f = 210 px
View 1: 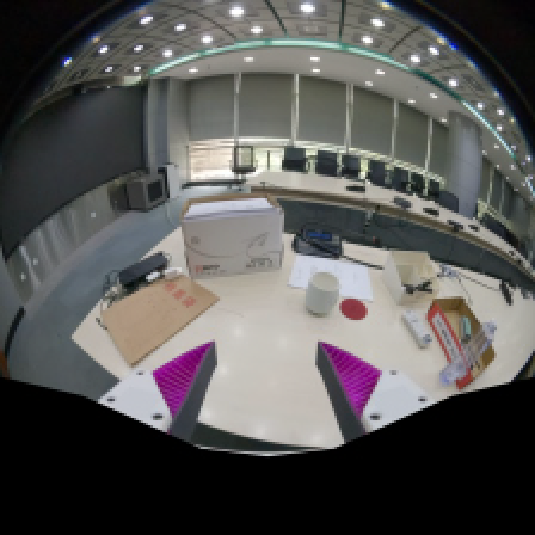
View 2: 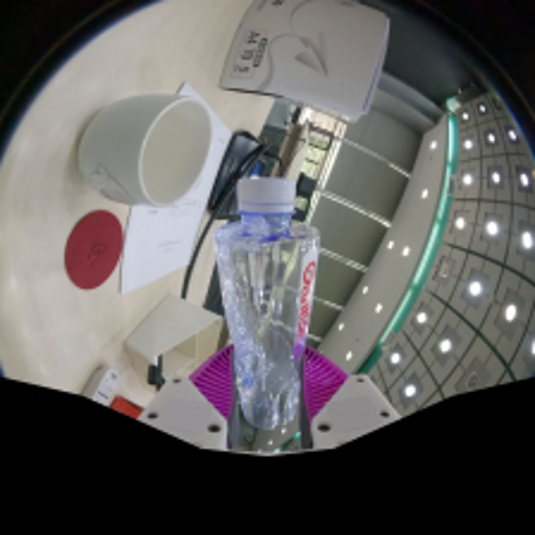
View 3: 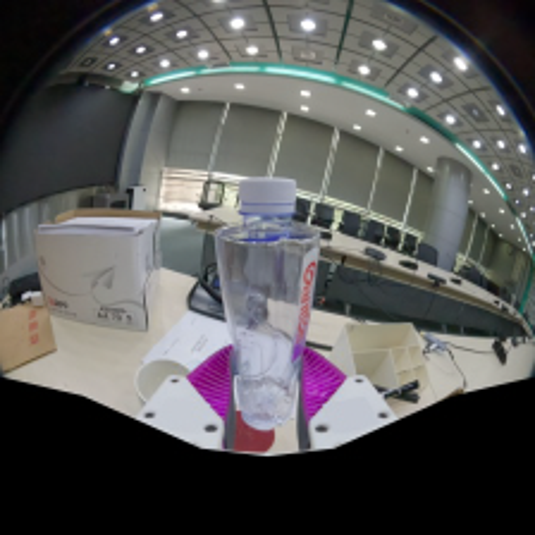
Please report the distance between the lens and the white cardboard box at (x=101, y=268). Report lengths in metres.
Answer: 0.29 m.
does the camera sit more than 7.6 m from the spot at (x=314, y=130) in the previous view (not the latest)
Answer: No.
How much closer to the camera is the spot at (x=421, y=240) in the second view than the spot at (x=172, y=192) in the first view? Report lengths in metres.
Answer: 1.05 m.
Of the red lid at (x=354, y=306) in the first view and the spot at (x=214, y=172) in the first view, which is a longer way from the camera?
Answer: The spot at (x=214, y=172) in the first view.
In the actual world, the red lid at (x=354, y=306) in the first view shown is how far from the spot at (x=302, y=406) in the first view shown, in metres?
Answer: 0.36 m.
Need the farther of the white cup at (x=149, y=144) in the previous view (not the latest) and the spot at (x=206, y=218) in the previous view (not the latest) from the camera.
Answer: The spot at (x=206, y=218) in the previous view (not the latest).
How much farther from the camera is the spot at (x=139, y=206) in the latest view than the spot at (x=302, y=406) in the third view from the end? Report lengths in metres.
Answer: 3.15 m.
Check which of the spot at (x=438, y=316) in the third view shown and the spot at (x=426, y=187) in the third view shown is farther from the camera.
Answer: The spot at (x=426, y=187) in the third view shown.
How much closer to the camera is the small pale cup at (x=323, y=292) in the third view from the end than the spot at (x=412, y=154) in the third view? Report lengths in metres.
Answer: 3.14 m.
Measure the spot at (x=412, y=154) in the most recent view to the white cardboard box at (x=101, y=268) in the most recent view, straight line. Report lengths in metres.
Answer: 5.86 m.
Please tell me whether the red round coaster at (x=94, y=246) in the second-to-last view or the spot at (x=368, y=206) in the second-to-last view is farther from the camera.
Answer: The spot at (x=368, y=206) in the second-to-last view.
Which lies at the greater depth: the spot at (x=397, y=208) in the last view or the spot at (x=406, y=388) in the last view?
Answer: The spot at (x=397, y=208) in the last view.
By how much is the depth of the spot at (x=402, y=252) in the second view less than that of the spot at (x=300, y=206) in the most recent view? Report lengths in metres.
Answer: 1.09 m.
